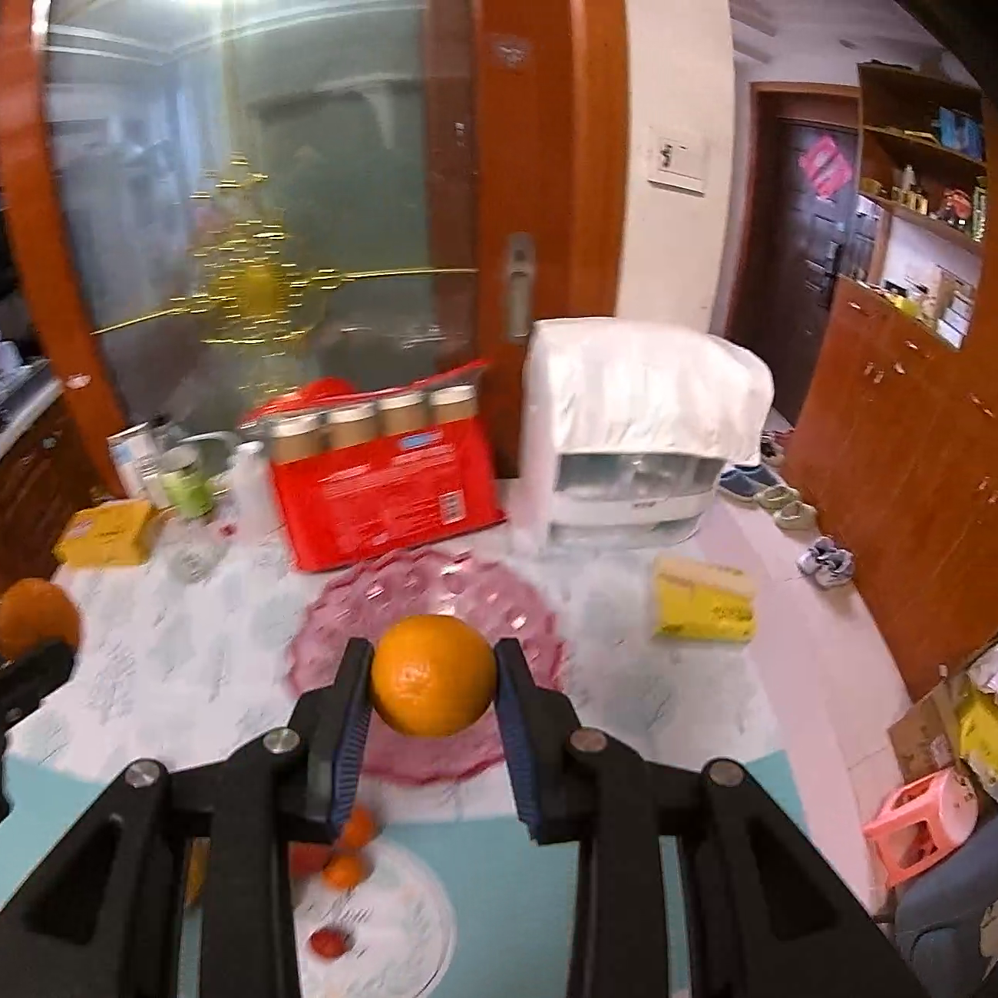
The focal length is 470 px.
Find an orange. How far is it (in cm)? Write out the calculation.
Position in the image: (432, 666)
Edge pixels: (371, 676), (496, 676)
Size in the image = 496 - 371 = 125 px
Actual size ~ 2.7 cm
Depth = focal length * actual size / size in the image = 470 * 2.7 / 125 = 10.2 cm
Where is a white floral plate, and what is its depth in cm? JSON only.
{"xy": [398, 916], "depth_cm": 31.1}
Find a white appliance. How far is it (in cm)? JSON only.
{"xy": [637, 414], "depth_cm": 44.4}
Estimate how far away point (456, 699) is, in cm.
9.3
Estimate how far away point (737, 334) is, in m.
2.56
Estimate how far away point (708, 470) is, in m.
0.52
